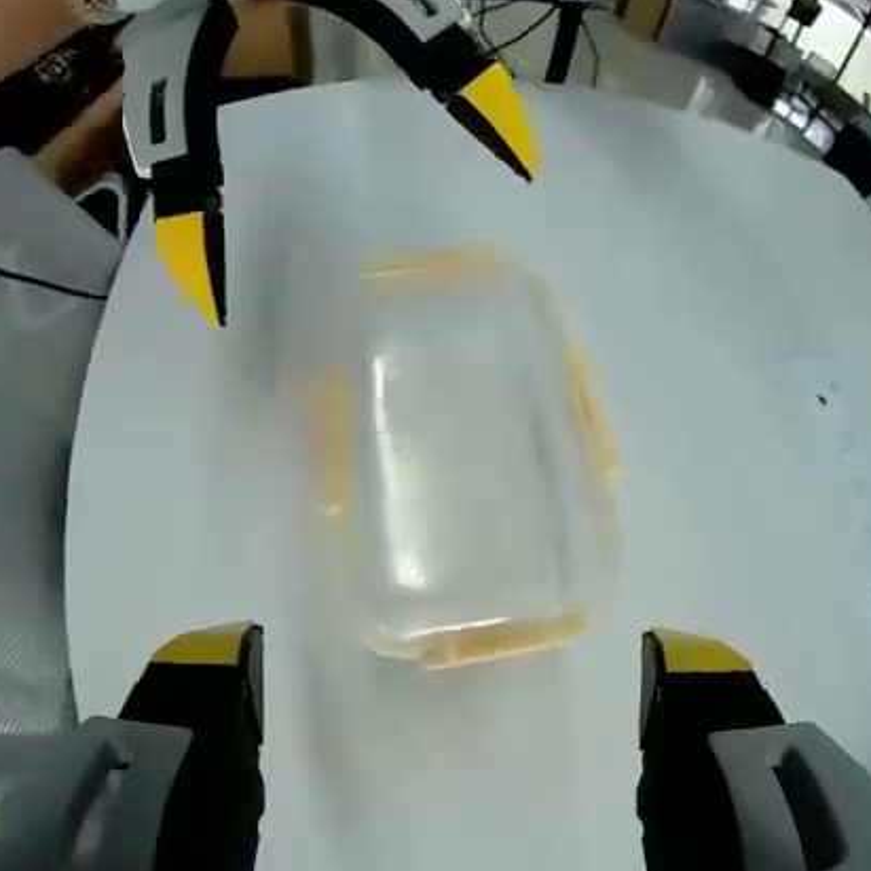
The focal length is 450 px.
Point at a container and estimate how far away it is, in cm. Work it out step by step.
Location: (461, 440)
Opposite edges: (317, 484), (605, 427)
Span in pixels = sqrt((605 - 317)^2 + (484 - 427)^2) = 294 px
Actual span ≈ 17.5 cm
Distance = focal length * actual span / span in pixels = 450 * 17.5 / 294 = 26.8 cm
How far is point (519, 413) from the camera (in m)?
0.265
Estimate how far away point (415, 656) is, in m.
0.211
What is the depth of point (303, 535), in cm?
23.0
